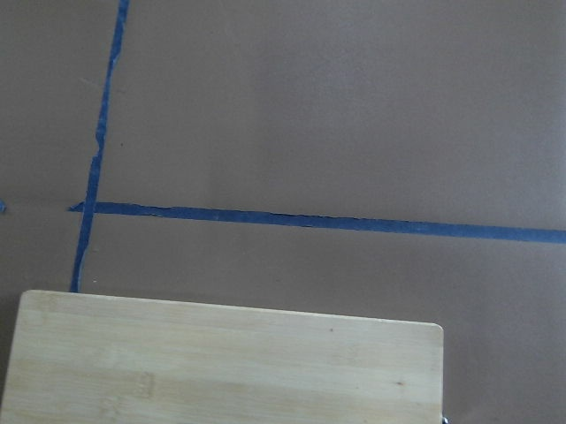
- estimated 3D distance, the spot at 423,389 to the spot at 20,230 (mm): 362
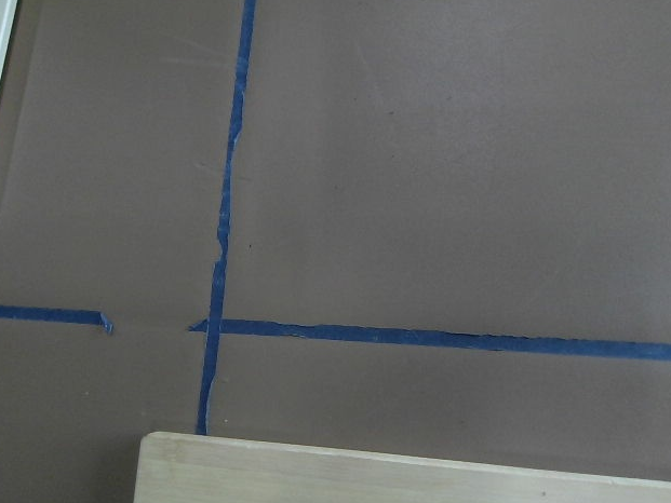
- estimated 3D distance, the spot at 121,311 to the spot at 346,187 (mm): 191
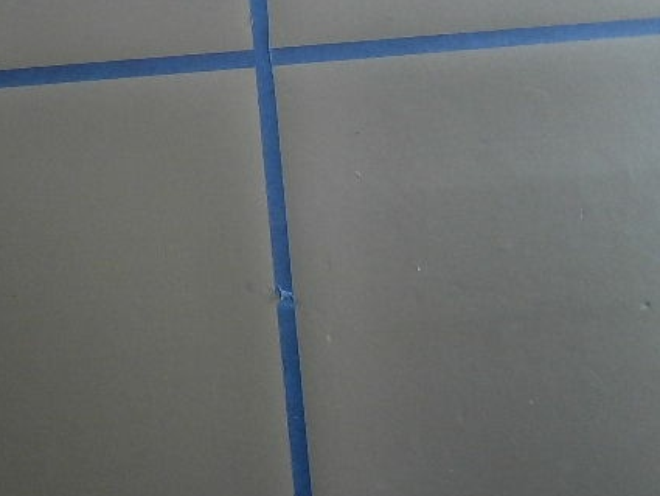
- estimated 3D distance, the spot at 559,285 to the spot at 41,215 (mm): 294
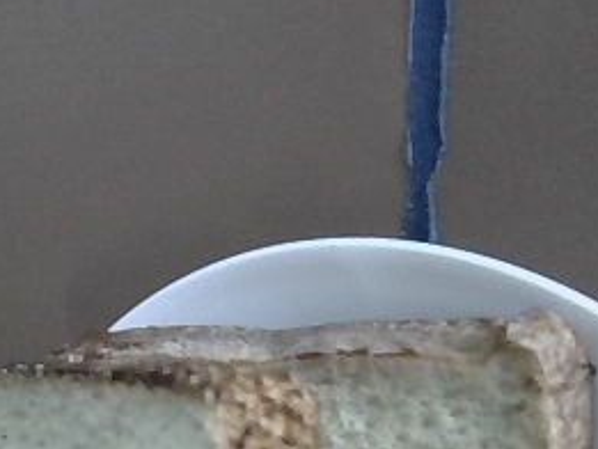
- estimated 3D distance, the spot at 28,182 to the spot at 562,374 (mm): 184
